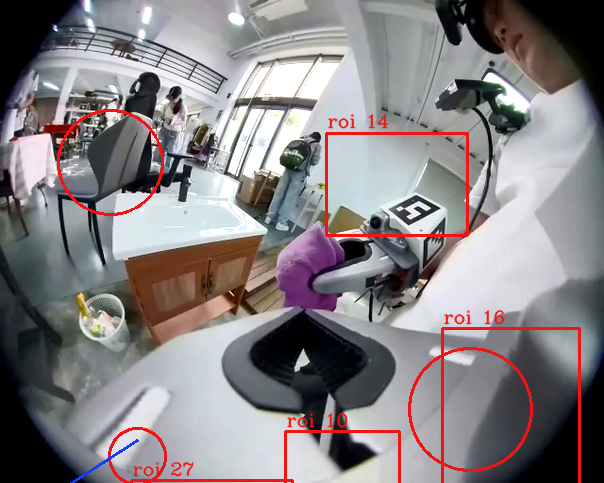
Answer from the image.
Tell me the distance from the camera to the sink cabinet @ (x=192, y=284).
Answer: Around 0.50m.
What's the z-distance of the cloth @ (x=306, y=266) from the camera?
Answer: Around 0.16m.
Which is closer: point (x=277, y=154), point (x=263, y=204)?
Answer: Point (x=263, y=204).
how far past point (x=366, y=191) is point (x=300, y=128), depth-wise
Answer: Around 0.81m.
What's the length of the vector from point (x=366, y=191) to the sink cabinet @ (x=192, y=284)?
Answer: Around 2.68m.
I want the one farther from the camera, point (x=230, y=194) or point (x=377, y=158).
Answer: Point (x=230, y=194).
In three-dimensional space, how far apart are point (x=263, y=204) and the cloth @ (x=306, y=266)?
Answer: Around 2.95m.
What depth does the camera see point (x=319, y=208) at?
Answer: Around 2.75m.
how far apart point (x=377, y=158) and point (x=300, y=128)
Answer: Around 2.21m.
